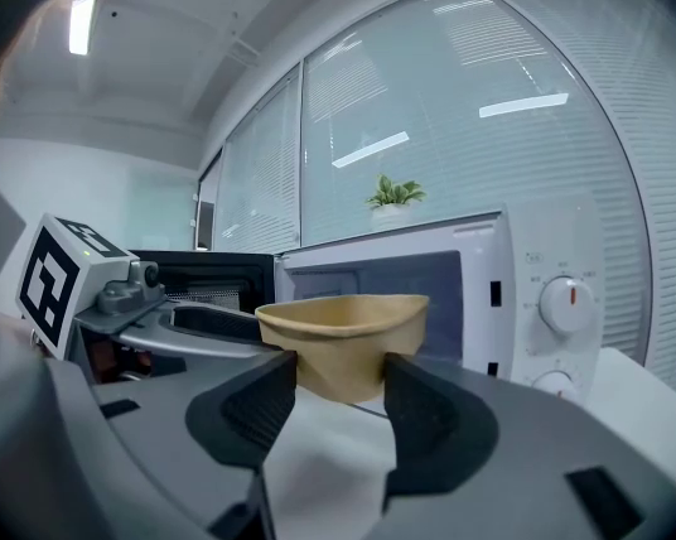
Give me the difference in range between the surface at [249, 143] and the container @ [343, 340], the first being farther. 1040 millimetres.
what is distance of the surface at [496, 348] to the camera 143 millimetres.
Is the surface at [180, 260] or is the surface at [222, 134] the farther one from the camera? The surface at [222, 134].
